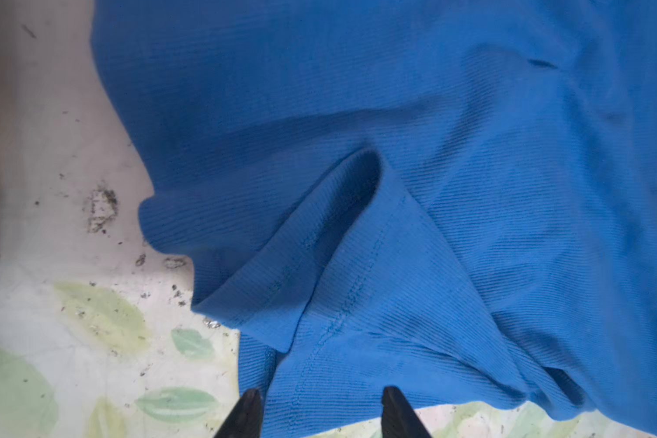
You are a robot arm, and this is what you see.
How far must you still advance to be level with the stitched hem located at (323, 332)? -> 4.0 cm ahead.
